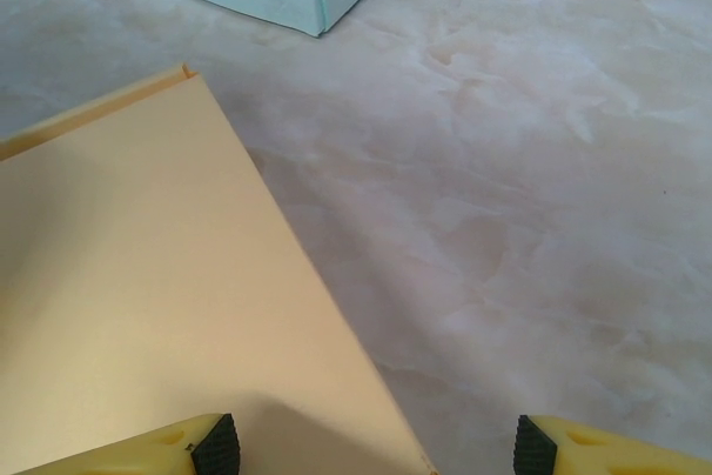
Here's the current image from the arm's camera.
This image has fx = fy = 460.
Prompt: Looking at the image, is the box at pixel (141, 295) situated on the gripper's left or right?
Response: Looks like left.

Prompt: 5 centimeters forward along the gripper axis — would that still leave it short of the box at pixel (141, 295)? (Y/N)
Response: N.

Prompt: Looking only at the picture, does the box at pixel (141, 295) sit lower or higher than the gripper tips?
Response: In the picture, the box at pixel (141, 295) appears higher than the gripper tips.

